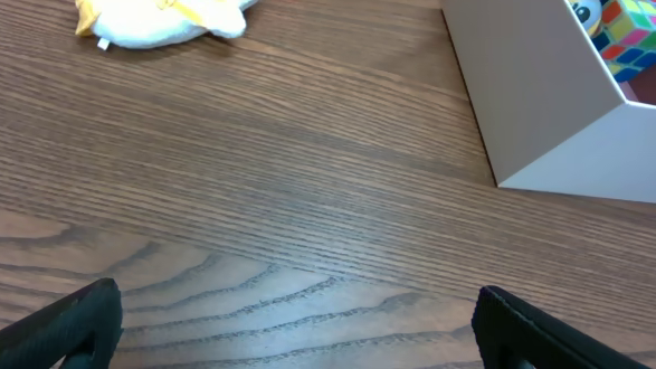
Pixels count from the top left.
To center on the duck @ (148, 6), the arm must translate left.
To center on the colour cube @ (625, 40), the arm must translate right.
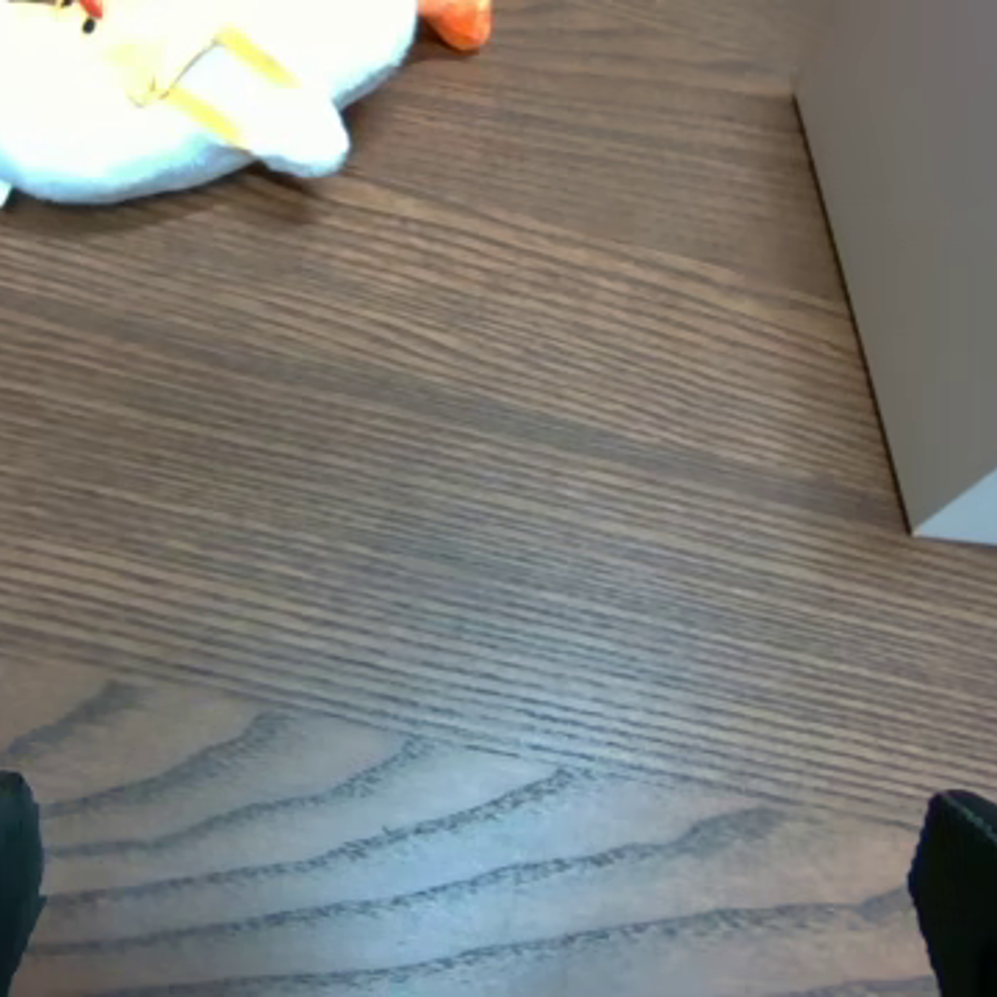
To center on the white duck toy, the arm must translate left.
